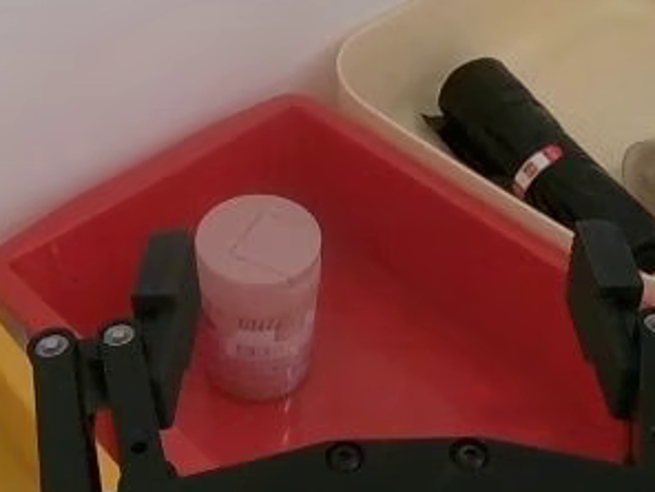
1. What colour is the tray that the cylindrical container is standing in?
Red
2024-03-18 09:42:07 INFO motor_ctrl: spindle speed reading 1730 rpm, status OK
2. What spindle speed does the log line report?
The log line reports a spindle speed of 1730 rpm.
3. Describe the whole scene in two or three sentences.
A pale, translucent cylindrical container with a flat top stands in a red tray, between the two black fingers of a gripper. Next to it is a cream-coloured tray holding a black roll with a red and white band around it. A plain pale surface fills the upper left, and a bit of yellow shows at the left edge.
4. In this picture, how far from the camera is the point at x=275, y=357? Answer in a sentence.
Along the camera's viewing axis, the point at x=275, y=357 is 37.1 cm out.
5. The garbage bag at pixel x=549, y=162 vs the point at x=162, y=60, which is nearer the lens? Answer in a sentence.
Comparing the garbage bag at pixel x=549, y=162 and the point at x=162, y=60, the smaller distance from the camera belongs to the point at x=162, y=60.
6. does the point at x=510, y=408 sit closer to the lens than the point at x=401, y=78 does
Reply YES or NO.
YES.
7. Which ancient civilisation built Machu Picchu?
The Inca
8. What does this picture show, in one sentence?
The picture shows a black gripper open around a pale cylindrical container in a red tray, with a black roll in a cream tray beside it.
